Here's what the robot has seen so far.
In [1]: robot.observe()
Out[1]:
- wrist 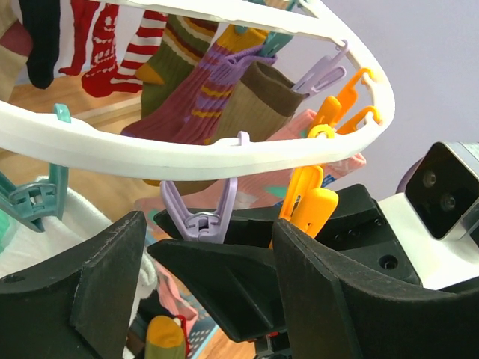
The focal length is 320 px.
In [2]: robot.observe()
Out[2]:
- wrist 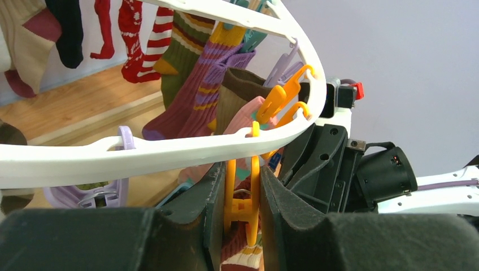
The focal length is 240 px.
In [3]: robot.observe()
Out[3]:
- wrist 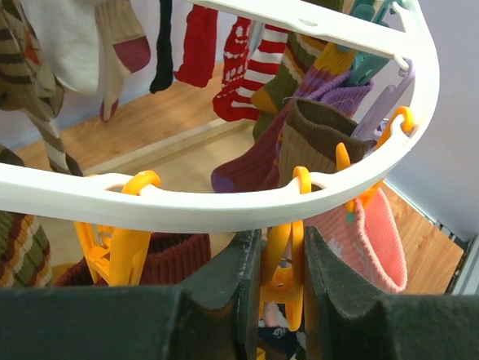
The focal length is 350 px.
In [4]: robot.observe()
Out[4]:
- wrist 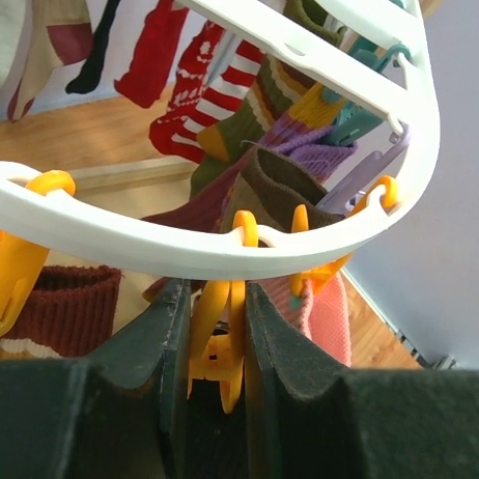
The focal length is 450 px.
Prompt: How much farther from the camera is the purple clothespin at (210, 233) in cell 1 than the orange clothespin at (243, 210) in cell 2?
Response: 4.3 centimeters

